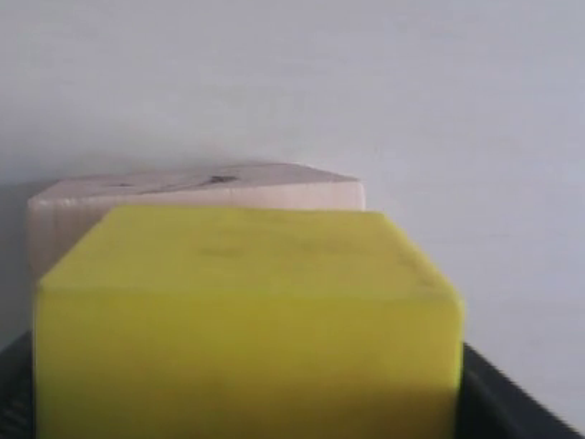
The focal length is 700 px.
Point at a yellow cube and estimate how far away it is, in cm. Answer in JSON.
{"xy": [248, 367], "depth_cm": 9.7}
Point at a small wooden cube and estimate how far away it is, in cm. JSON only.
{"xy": [63, 213], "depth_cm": 15.7}
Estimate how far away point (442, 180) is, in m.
0.25
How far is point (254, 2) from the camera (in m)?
0.24
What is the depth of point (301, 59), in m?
0.24
